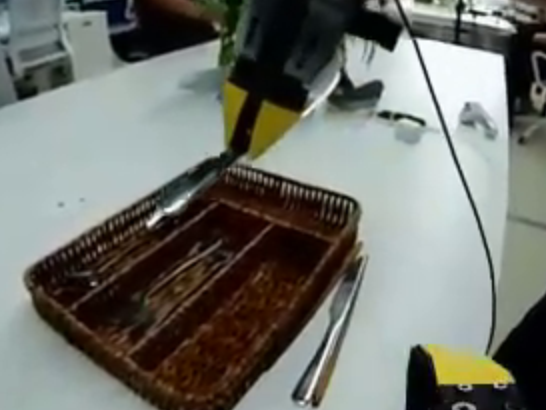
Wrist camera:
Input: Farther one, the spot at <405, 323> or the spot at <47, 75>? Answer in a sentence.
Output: My answer is the spot at <47, 75>.
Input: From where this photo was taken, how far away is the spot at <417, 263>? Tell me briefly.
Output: 52.9 cm or so.
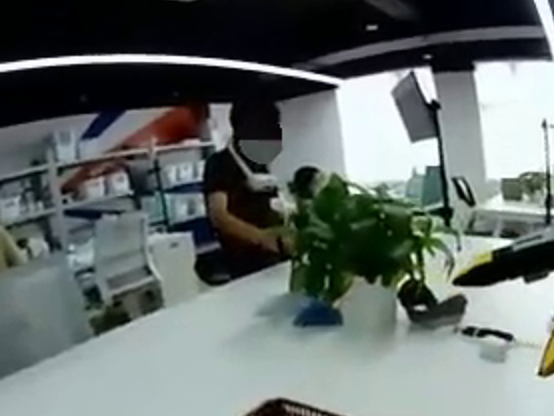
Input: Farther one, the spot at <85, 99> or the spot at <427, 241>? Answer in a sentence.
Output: My answer is the spot at <85, 99>.
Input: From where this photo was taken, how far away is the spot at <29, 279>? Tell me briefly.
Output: 113.8 cm or so.
